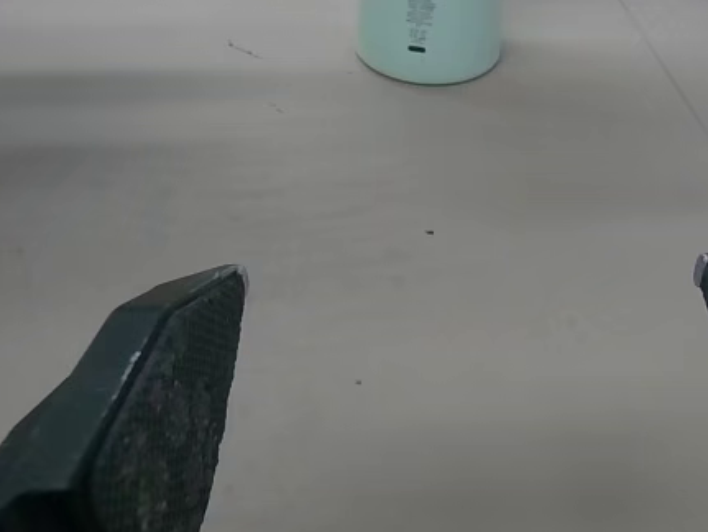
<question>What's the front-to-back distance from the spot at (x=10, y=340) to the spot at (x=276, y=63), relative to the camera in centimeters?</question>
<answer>11.3 cm</answer>
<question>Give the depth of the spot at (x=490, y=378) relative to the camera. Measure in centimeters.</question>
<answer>20.4 cm</answer>
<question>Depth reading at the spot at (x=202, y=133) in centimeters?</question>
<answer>29.4 cm</answer>
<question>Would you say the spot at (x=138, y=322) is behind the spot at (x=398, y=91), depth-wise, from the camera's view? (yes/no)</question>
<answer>no</answer>
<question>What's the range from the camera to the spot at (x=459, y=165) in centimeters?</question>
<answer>27.7 cm</answer>
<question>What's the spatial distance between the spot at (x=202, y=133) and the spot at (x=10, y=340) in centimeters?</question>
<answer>11.9 cm</answer>
